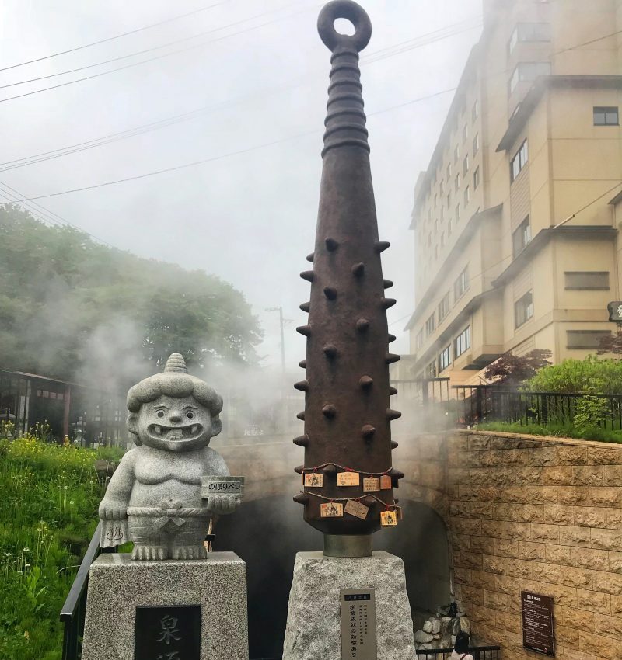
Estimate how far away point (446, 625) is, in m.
8.977
